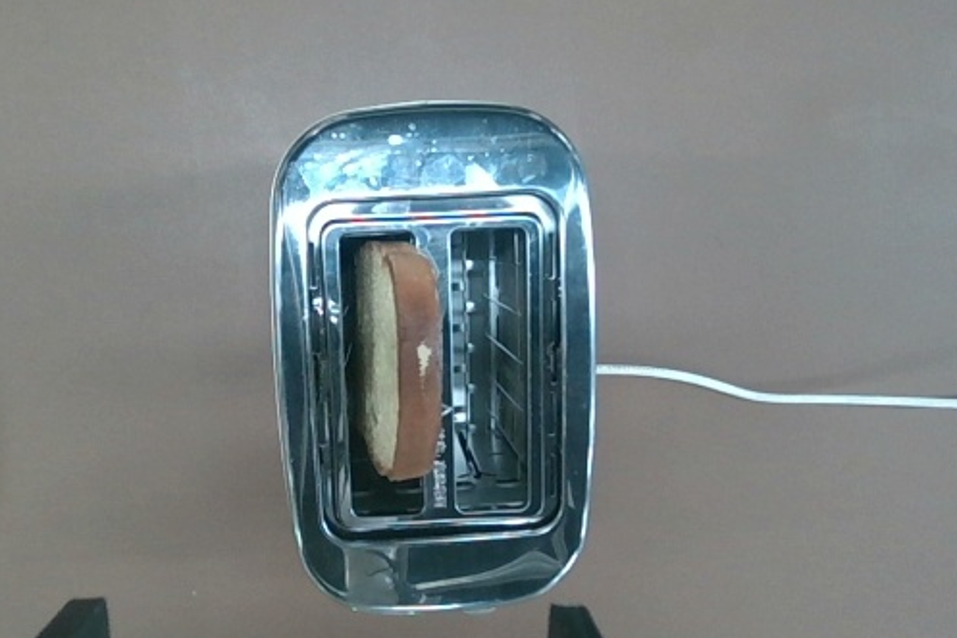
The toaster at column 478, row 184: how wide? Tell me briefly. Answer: It measures about 0.153 m.
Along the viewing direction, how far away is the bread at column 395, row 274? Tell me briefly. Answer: That's 0.307 m.
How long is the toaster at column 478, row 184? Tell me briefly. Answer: 0.247 m end to end.
